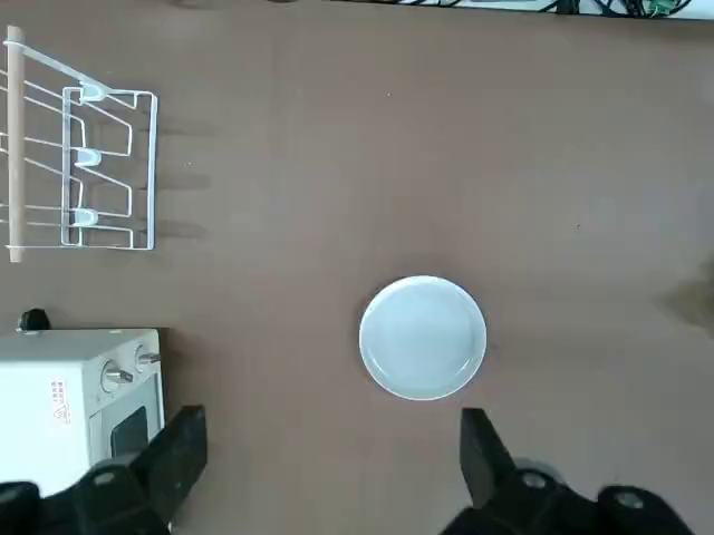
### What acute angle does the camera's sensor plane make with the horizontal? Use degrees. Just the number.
4

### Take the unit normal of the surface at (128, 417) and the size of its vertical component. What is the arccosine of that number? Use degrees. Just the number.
86

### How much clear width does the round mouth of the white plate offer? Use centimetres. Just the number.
17

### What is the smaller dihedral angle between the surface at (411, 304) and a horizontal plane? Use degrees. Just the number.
3

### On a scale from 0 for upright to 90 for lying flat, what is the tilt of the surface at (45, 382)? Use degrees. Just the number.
90

